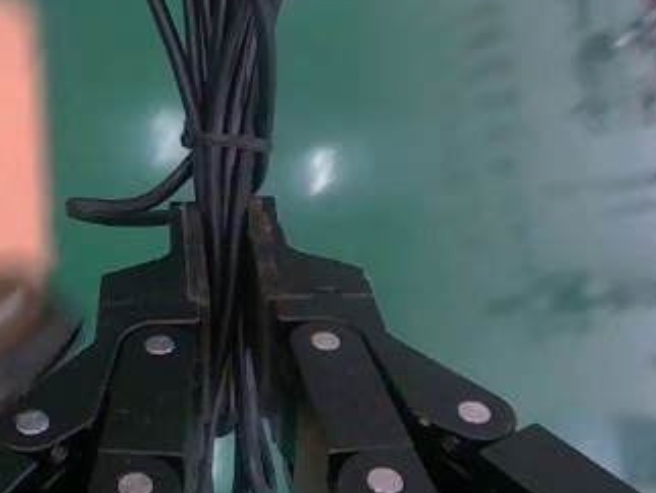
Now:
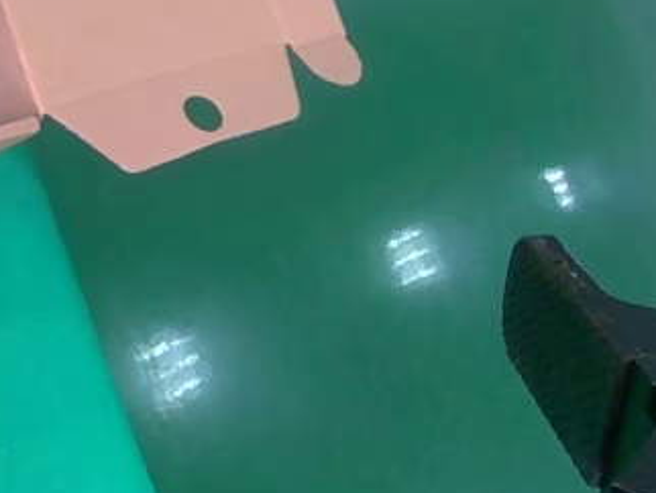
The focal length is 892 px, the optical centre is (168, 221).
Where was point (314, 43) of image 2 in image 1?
hidden
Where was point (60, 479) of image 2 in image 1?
out of view
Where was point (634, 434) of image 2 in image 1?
on the gripper
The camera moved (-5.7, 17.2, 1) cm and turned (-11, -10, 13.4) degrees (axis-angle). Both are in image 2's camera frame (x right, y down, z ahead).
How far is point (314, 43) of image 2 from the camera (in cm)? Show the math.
Same point in image 1: hidden, so can't triangulate
Estimated depth ~ 56.6 cm
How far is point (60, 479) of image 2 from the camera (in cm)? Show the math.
Same point in image 1: out of view, so can't triangulate
Estimated depth ~ 46.3 cm
